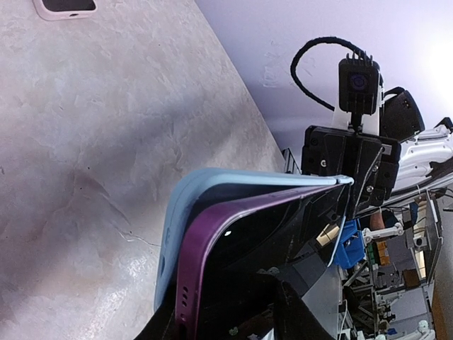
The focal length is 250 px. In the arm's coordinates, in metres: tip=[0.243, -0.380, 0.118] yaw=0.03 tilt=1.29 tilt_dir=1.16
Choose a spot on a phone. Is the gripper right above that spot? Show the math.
Phone: at (51, 10)
Where the gripper would land: (230, 294)
Gap right in the picture ~ -0.145 m
Gap up in the picture ~ 0.207 m
Picture right, in the arm's axes = (cos(yaw), sin(yaw)) = (cos(0.03), sin(0.03)) = (1.000, 0.030)
Picture up, in the arm's axes = (-sin(yaw), cos(yaw)) = (-0.030, 1.000)
Move = gap right * picture right + gap up * picture up = -0.145 * (1.000, 0.030) + 0.207 * (-0.030, 1.000) = (-0.151, 0.203) m
New position = tip + move = (0.243, -0.380) + (-0.151, 0.203) = (0.092, -0.177) m
Length of the move = sqrt((-0.151)**2 + 0.203**2) = 0.253 m
Lined up (within 0.02 m)? 0.253 >= 0.02, so no
